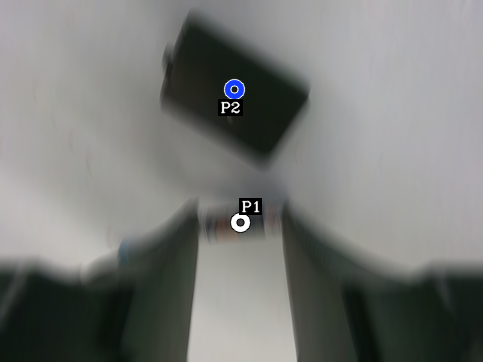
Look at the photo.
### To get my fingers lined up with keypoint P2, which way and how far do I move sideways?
Left by 0.3 centimetres

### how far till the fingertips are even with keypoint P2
2.3 centimetres

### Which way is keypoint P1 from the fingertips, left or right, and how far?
Left by 0.1 centimetres

